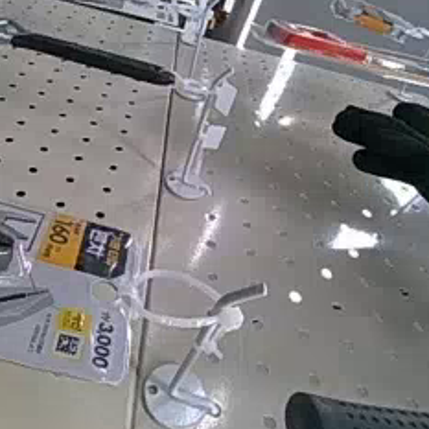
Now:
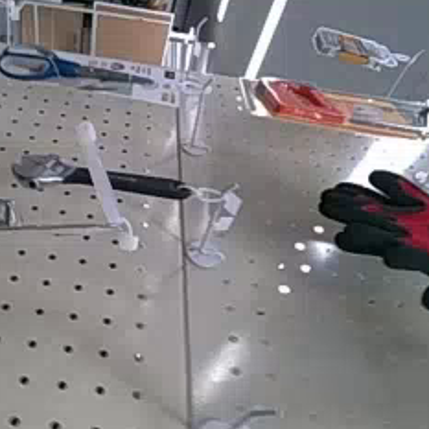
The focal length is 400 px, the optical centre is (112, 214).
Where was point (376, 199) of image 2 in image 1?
[403, 129]
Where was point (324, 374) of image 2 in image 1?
[329, 332]
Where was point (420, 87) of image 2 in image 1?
out of view
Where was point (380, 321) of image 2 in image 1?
[401, 284]
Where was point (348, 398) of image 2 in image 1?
[360, 364]
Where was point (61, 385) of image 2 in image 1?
out of view
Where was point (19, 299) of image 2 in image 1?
out of view
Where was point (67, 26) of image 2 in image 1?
hidden
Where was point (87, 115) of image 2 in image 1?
hidden
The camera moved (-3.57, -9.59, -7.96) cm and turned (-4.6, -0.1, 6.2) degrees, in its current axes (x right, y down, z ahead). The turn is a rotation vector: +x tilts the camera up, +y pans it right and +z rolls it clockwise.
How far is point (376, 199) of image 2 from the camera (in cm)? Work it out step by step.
Match in image 1: (403, 129)
Lens distortion: small
Without the rotation = (403, 129) rotated by (4.6, 0.1, -6.2) degrees = (398, 63)
Disparity in y = 63 - 199 = -136 px
Pixels from centre = 63 - 214 = -151 px
Depth = (focal length * move down - pixels from centre * move ahead) / disparity = (400 * (-9.59) - (-151) * (-7.96)) / (-136) = (-3836 - 1201.96) / (-136) = -5037.96 / (-136) = 37.0 cm
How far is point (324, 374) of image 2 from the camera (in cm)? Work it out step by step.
Match in image 1: (329, 332)
Lens distortion: small
Without the rotation = (329, 332) rotated by (4.6, 0.1, -6.2) degrees = (336, 274)
Disparity in y = 274 - 374 = -100 px
Pixels from centre = 274 - 214 = 60 px
Depth = (focal length * move down - pixels from centre * move ahead) / disparity = (400 * (-9.59) - 60 * (-7.96)) / (-100) = (-3836 - (-477.6)) / (-100) = -3358.4 / (-100) = 33.6 cm
